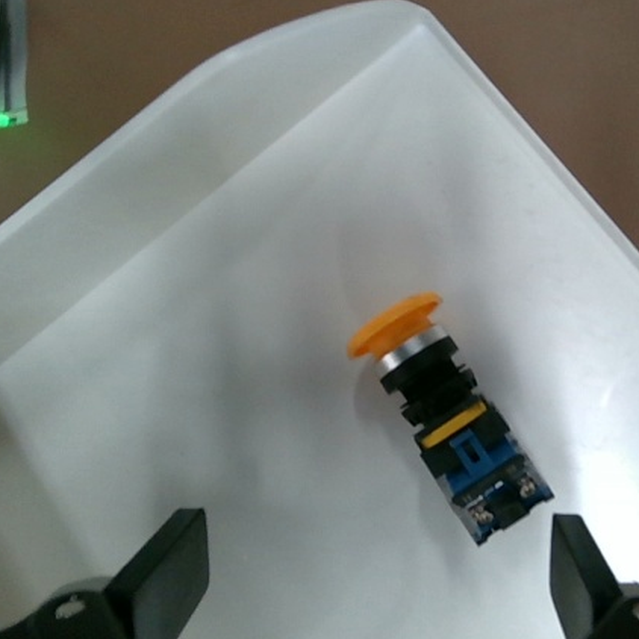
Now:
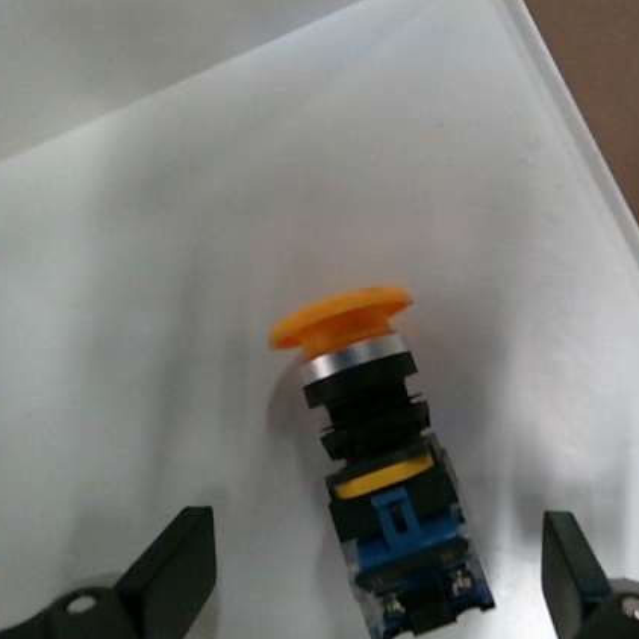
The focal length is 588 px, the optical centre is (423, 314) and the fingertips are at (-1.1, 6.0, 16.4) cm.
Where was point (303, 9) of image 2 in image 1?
[295, 111]
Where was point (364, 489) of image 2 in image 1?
[442, 436]
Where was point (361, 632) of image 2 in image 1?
[465, 537]
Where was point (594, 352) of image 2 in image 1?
[587, 303]
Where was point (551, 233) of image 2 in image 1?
[532, 222]
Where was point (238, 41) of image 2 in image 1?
[248, 151]
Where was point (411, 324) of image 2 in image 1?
[445, 316]
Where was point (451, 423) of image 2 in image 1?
[492, 377]
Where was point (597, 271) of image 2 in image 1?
[574, 243]
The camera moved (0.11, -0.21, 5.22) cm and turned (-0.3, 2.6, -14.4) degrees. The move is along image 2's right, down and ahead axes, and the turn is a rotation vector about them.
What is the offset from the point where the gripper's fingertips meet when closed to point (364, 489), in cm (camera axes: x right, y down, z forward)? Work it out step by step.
Same point in image 1: (442, 436)
Lens distortion: small
With the camera's turn undone = (442, 436) rotated by (0.3, -2.6, 14.4) degrees = (385, 430)
Disparity in y = 430 - 489 = -59 px
Pixels from centre = 430 - 314 = 116 px
Depth = (focal length * move down - pixels from centre * move ahead) / disparity = (588 * (-0.21) - 116 * 5.22) / (-59) = (-123.48 - 605.52) / (-59) = -729 / (-59) = 12.4 cm
Right of the camera = (x - centre x) * depth / focal length = (364 - 423) * 12.4 / 588 = -1.2 cm
Down from the camera = (y - centre y) * depth / focal length = (489 - 314) * 12.4 / 588 = 3.7 cm
Offset = (right, down, depth) - fingertips = (-1.2, 3.7, 12.4) - (-1.1, 6.0, 16.4) = (-0.1, -2.3, -4.0) cm
Between the fingers? no
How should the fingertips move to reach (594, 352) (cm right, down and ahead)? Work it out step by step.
Same point in image 1: (587, 303)
Lens distortion: small
With the camera's turn undone = (587, 303) rotated by (0.3, -2.6, 14.4) degrees = (557, 337)
Disparity in x = 557 - 594 = -37 px
Pixels from centre = 557 - 423 = 134 px
Depth = (focal length * move right - pixels from centre * move ahead) / disparity = (588 * 0.11 - 134 * 5.22) / (-37) = (64.68 - 699.48) / (-37) = -634.8 / (-37) = 17.2 cm
Right of the camera = (x - centre x) * depth / focal length = (594 - 423) * 17.2 / 588 = 5.0 cm
Down from the camera = (y - centre y) * depth / focal length = (352 - 314) * 17.2 / 588 = 1.1 cm
Offset = (right, down, depth) - fingertips = (5.0, 1.1, 17.2) - (-1.1, 6.0, 16.4) = (6.1, -4.9, 0.8) cm
Between the fingers? no
